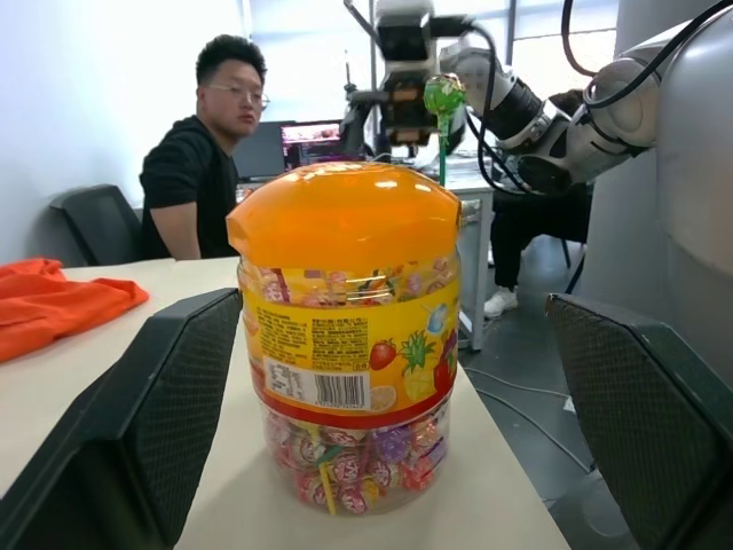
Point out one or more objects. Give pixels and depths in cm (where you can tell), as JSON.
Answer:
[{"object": "person", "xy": [207, 172]}, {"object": "jar", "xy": [349, 345], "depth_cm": 22.2}]

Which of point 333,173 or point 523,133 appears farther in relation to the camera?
point 523,133

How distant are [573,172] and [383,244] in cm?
34.9

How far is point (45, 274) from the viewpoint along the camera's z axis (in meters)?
0.69

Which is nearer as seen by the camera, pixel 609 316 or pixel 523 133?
pixel 609 316

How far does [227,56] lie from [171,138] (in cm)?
25.6

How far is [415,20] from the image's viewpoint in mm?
358

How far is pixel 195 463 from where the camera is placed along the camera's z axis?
74 millimetres

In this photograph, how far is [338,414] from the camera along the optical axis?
0.23 meters

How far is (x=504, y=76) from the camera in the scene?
436 millimetres

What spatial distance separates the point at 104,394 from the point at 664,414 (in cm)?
7.8

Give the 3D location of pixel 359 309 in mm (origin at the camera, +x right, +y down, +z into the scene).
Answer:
(-4, 17, 218)

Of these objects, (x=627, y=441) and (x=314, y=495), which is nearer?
(x=627, y=441)

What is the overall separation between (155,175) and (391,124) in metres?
0.74

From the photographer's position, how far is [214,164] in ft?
3.68

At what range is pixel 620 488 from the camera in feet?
0.24

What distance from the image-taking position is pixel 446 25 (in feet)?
1.27

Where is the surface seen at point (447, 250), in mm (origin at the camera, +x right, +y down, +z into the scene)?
(41, -13, 232)
